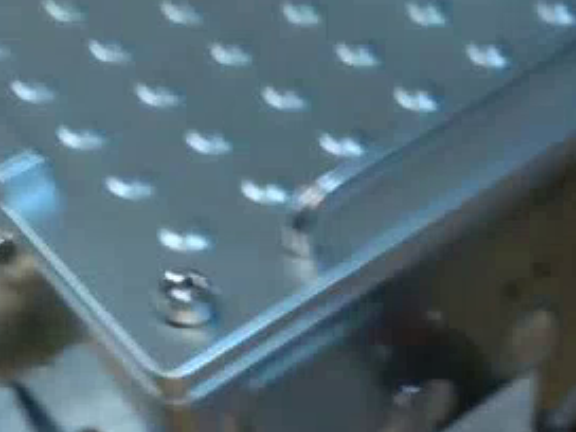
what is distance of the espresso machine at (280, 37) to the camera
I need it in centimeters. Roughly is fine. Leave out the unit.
25

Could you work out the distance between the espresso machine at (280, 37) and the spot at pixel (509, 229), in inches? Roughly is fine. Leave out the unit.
2

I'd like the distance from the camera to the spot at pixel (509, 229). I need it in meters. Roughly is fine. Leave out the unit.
0.23

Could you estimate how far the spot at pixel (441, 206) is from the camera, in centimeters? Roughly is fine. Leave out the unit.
22

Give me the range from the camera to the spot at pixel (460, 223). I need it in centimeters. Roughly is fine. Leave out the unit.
22

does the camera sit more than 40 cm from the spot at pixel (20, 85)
nope

